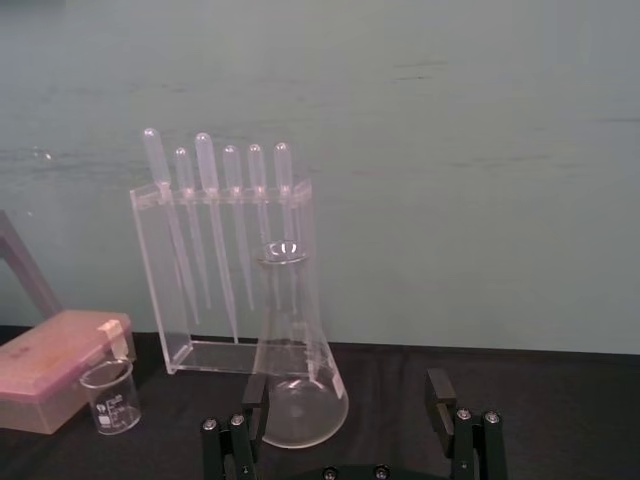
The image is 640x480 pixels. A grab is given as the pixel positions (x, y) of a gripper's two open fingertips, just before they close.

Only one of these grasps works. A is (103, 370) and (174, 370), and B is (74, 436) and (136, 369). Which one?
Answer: B

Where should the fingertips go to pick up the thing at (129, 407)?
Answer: [[76, 416], [151, 384]]

